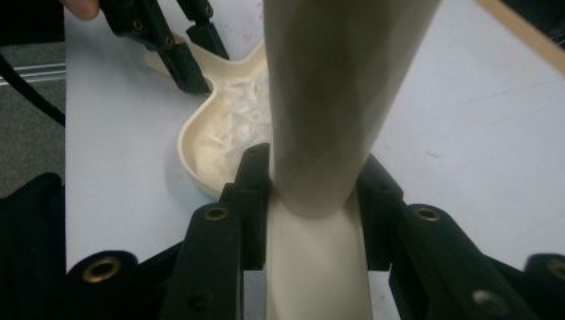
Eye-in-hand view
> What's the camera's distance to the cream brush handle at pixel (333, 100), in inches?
2.2 in
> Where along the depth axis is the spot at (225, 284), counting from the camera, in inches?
2.0 in
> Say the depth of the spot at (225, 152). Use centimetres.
20.3 cm
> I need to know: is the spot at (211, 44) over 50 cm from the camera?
no
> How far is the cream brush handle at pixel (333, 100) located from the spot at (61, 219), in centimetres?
24.8 cm
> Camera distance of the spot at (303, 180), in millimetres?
75 mm
